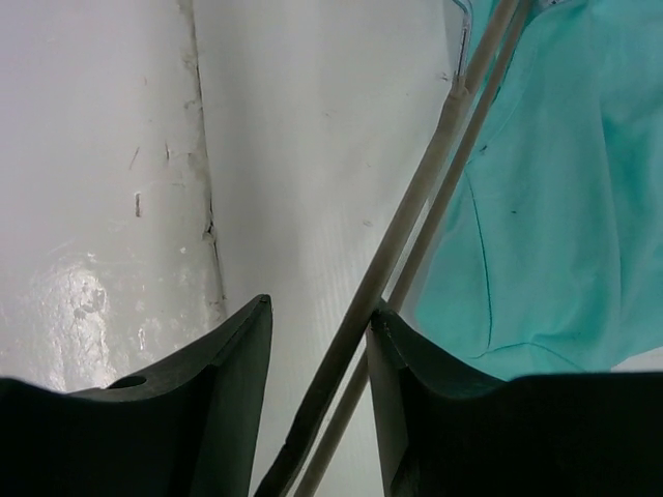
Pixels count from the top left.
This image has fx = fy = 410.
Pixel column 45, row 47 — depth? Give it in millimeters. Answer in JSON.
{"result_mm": 313}
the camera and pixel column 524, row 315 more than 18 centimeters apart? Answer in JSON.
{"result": true}
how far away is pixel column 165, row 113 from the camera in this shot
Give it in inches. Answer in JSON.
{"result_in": 12.2}
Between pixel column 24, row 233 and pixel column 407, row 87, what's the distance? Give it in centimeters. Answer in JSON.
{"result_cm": 31.6}
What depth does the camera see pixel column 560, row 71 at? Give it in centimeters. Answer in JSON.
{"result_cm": 25.4}
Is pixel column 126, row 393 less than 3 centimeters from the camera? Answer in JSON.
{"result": false}
